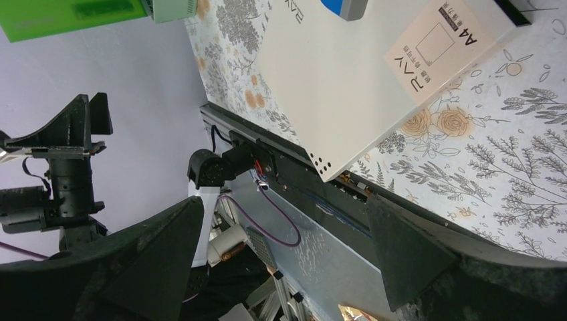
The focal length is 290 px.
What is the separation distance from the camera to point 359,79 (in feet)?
1.028

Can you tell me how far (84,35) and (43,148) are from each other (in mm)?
387

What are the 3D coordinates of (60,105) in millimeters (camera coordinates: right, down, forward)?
(-542, -140, 686)

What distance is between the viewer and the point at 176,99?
84.2cm

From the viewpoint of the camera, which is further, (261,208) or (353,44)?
(261,208)

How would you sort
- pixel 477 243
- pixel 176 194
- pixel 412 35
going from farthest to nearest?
pixel 176 194 > pixel 412 35 > pixel 477 243

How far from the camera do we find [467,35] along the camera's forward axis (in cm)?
20.8

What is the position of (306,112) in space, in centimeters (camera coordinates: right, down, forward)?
(3.0, -7.6, 42.4)

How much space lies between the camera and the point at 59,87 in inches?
26.50

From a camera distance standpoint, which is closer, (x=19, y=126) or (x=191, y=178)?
(x=191, y=178)

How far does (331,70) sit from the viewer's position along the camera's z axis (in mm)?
347

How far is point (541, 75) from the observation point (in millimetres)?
199

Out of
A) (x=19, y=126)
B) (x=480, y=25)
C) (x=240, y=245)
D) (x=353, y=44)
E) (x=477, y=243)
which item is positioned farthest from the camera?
(x=240, y=245)

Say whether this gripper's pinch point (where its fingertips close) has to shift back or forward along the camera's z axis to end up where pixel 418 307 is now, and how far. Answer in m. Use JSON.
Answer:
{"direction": "back", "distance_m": 0.058}

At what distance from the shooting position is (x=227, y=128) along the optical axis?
76.7cm

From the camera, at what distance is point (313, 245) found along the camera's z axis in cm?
63.3

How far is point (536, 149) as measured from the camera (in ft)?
0.722

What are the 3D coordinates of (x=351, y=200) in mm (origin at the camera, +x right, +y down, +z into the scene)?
(101, 57, 447)

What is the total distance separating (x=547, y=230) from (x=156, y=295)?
11.75 inches

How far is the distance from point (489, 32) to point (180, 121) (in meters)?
0.818

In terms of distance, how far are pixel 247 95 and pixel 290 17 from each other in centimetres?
23.6

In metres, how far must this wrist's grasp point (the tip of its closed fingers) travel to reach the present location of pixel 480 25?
0.185

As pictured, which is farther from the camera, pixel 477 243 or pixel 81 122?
pixel 81 122

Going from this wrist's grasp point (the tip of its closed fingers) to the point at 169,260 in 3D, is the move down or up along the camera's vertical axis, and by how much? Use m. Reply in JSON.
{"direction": "down", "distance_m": 0.018}

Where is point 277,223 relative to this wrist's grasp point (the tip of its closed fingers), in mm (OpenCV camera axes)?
(-23, 140, 615)

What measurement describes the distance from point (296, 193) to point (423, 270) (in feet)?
1.644

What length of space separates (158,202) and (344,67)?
0.801m
